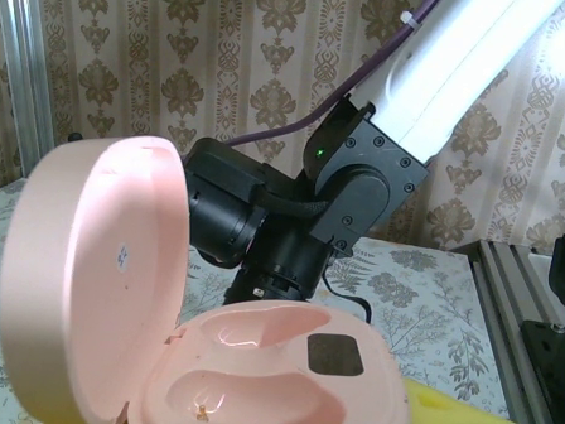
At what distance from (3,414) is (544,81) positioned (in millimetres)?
692

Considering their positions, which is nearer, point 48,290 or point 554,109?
point 48,290

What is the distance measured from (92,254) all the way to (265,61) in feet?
2.202

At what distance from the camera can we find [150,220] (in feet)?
0.292

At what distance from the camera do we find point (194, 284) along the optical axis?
55.2 centimetres

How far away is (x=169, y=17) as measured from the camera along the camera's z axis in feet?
2.314

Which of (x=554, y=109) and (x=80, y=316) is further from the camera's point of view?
(x=554, y=109)

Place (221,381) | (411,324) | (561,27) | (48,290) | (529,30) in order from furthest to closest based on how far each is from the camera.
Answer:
(561,27) > (411,324) > (529,30) > (221,381) > (48,290)

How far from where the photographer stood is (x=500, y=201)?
2.318 ft

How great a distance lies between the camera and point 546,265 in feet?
2.195

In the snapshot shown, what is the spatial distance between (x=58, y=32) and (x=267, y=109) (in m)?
0.347

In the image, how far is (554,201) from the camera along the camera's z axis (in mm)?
691

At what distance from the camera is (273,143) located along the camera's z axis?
0.757 m

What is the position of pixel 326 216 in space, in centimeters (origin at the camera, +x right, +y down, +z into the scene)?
(2.7, 0.3, 30.8)

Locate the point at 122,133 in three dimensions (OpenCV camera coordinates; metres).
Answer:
(-0.259, -0.127, 0.790)

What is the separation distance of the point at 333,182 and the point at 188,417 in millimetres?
256

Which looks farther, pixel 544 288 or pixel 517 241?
pixel 517 241

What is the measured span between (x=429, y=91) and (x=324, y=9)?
0.412 metres

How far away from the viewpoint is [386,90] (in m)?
0.301

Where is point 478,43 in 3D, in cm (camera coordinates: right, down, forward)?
(11.4, -9.8, 29.1)

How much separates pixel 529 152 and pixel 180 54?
506 mm

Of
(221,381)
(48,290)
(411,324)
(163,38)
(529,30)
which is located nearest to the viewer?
(48,290)

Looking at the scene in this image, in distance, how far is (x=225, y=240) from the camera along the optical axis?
323mm
